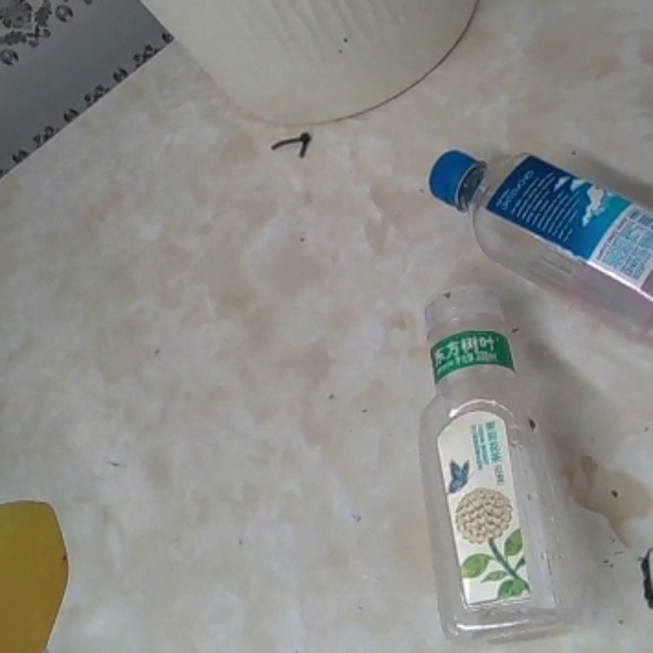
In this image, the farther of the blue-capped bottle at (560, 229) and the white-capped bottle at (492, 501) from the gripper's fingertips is the blue-capped bottle.
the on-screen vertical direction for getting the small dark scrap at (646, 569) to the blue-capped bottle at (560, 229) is up
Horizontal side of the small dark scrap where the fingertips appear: left
